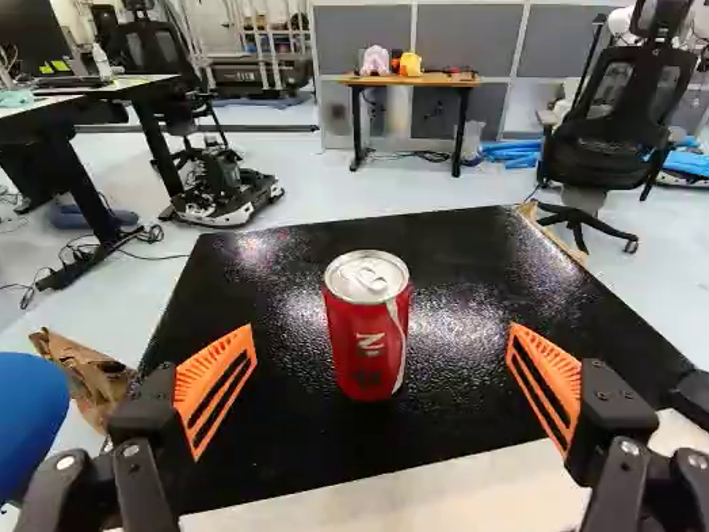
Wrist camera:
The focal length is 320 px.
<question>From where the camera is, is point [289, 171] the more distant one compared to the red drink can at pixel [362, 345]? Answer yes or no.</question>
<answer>yes</answer>
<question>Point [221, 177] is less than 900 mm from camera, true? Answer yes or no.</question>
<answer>no</answer>
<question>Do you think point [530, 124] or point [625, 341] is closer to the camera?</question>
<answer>point [625, 341]</answer>
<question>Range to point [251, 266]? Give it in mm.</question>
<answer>391 mm</answer>
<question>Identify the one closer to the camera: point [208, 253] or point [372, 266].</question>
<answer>point [372, 266]</answer>
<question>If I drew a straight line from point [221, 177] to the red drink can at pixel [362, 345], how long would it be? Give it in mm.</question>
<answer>2126 mm</answer>
